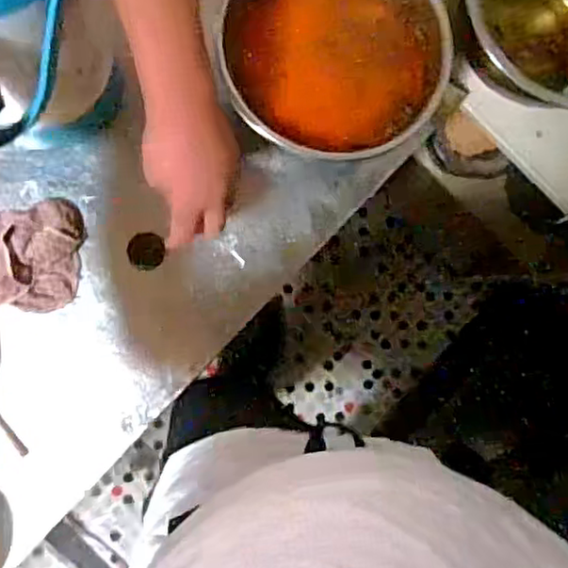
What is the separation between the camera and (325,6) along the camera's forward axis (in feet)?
2.235

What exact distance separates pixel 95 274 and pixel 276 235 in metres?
0.215

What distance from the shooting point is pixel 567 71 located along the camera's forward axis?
2.782ft

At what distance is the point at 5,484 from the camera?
725 mm

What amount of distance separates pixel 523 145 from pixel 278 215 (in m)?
0.361

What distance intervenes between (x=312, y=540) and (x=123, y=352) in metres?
0.442

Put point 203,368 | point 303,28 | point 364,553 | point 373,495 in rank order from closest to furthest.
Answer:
point 364,553
point 373,495
point 303,28
point 203,368

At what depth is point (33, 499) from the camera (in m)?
0.726

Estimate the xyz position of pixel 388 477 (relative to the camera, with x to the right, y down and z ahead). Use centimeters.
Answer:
(6.9, 12.5, 44.2)

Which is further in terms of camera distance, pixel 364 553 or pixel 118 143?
pixel 118 143

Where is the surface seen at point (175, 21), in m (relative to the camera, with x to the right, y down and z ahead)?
(-0.088, -0.215, 0.500)

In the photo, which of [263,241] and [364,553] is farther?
[263,241]

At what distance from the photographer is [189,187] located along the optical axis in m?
0.593

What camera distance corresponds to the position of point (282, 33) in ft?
2.259

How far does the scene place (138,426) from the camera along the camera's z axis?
746 millimetres

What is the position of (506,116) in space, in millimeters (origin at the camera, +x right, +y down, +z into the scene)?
(298, -227, 844)

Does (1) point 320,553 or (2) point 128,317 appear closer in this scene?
(1) point 320,553

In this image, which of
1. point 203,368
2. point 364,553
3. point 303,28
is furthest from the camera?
point 203,368

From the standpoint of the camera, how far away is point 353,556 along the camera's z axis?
13.18 inches

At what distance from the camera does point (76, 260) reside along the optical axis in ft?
2.387

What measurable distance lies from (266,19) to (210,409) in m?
0.448

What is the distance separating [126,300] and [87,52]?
0.279m

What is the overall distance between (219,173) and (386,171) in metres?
0.268
